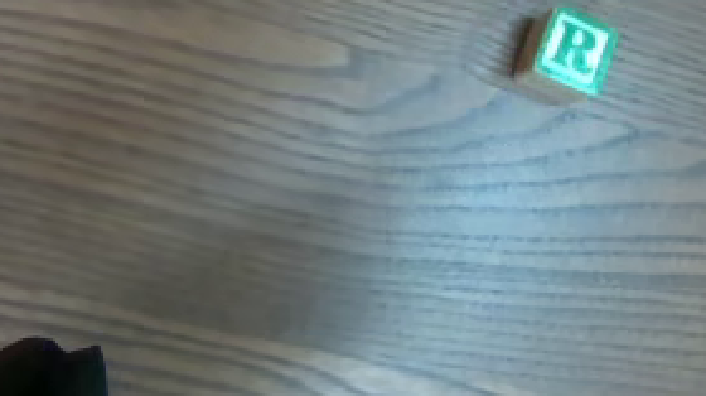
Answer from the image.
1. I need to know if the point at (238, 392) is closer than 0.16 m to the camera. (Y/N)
N
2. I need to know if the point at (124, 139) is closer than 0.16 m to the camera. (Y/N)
N
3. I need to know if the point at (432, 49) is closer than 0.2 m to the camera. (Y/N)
N
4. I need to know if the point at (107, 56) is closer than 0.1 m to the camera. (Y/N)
N
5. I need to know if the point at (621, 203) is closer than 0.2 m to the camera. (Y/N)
N
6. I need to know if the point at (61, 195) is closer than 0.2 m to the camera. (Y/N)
N
